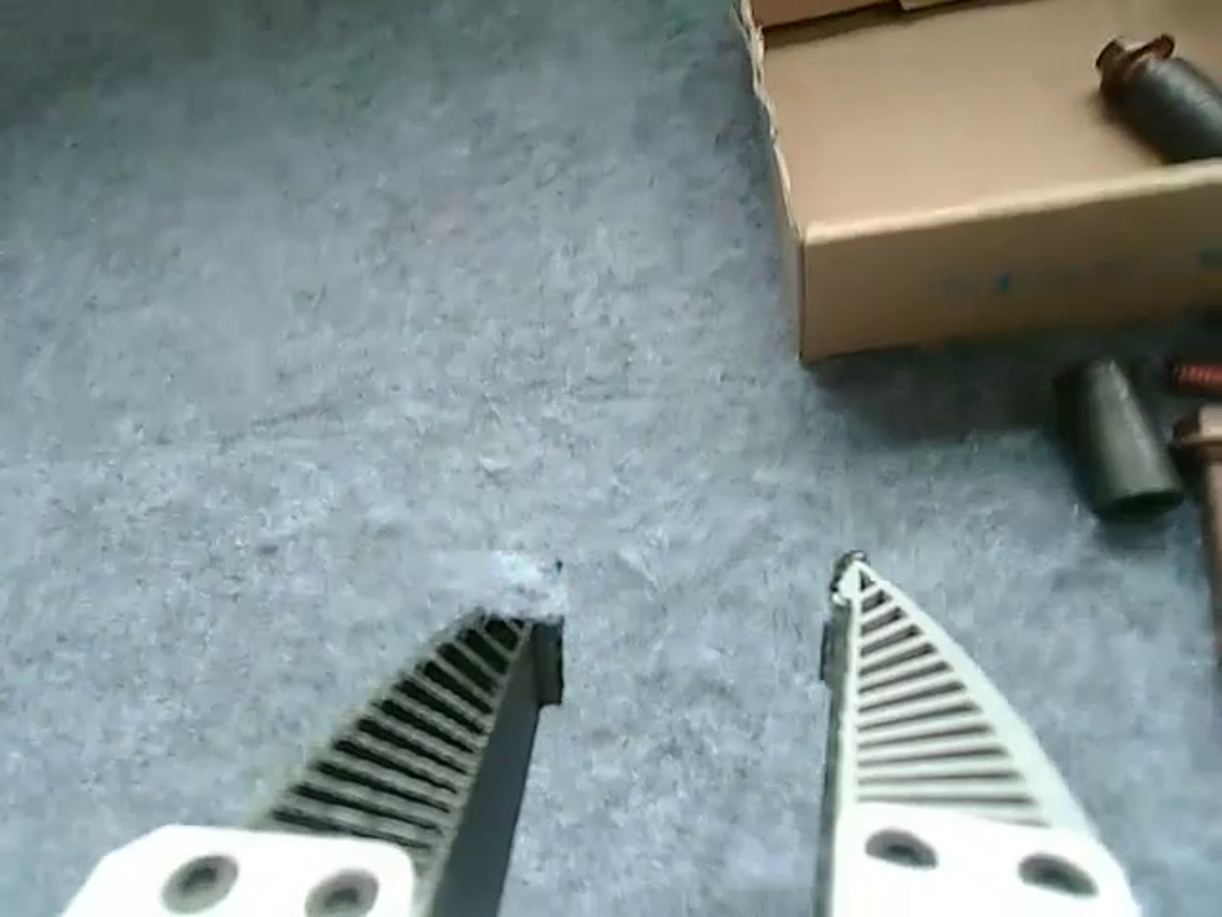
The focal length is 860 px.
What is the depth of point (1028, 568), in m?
0.192
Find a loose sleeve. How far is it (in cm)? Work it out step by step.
Position in the image: (1117, 440)
Endpoints: (1074, 364), (1148, 513)
Span in pixels = sqrt((1148 - 1074)**2 + (513 - 364)**2) = 166 px
Real span ~ 3.7 cm
Depth = focal length * real span / span in pixels = 860 * 3.7 / 166 = 19.2 cm
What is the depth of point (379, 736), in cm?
9.7
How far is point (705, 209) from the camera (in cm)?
26.1
